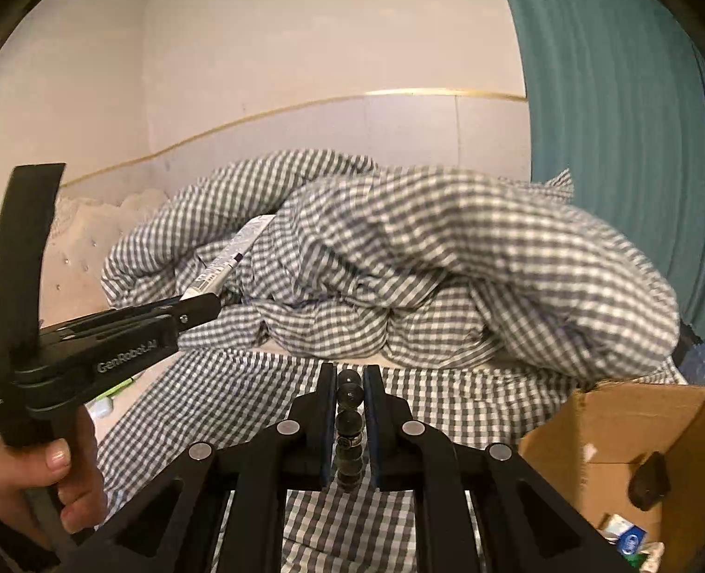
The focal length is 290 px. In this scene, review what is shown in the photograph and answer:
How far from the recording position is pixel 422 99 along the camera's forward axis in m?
0.999

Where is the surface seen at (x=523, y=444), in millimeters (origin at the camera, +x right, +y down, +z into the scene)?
(200, 181, 253)

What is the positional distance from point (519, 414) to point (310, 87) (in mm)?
1375

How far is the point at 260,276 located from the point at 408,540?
0.502 meters

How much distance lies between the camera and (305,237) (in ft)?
1.393

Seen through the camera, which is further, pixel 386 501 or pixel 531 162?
pixel 531 162

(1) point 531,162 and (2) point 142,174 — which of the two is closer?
(1) point 531,162

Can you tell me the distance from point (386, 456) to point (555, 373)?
1.409 ft

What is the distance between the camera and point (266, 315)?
0.534 metres

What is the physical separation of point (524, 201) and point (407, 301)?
229 mm

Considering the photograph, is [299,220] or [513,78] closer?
[299,220]

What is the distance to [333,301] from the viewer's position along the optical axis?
0.526m

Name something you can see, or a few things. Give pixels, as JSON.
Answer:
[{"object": "dark bead string", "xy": [349, 428]}, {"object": "cardboard box", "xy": [619, 433]}]

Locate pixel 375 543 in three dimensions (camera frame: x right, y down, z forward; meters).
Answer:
(0.026, 0.287, 0.224)

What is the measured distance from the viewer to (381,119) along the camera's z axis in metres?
1.082

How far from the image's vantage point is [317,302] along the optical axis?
0.556m

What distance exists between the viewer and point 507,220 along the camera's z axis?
28.4 cm

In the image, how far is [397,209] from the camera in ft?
1.212
